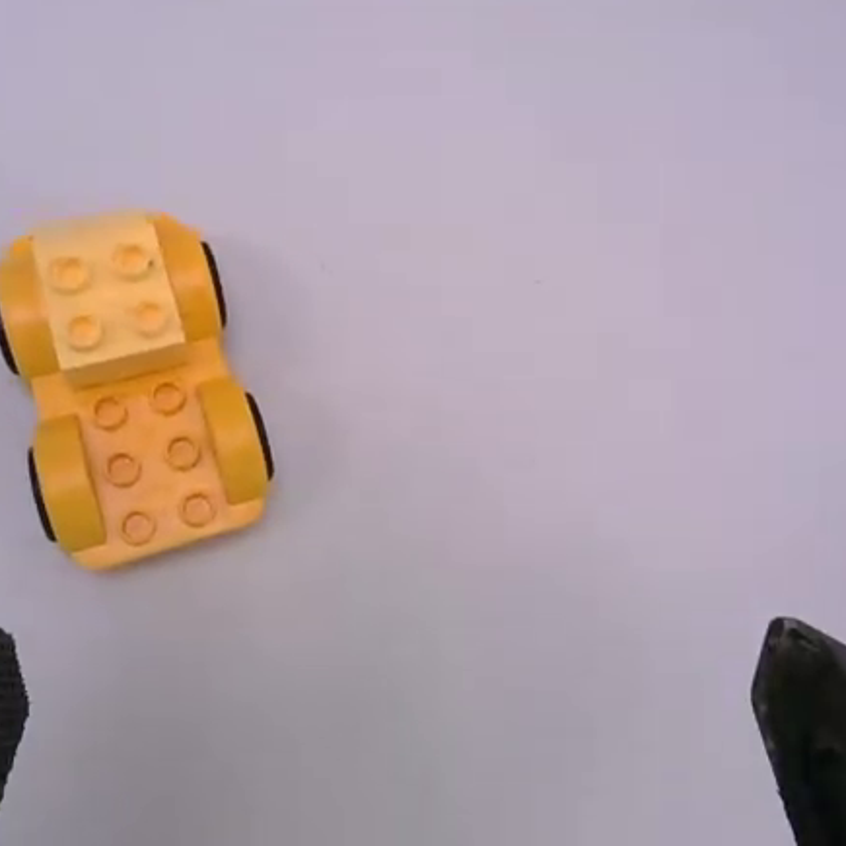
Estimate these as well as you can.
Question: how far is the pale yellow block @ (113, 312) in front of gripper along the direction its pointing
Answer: 4 in

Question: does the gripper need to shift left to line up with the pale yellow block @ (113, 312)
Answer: yep

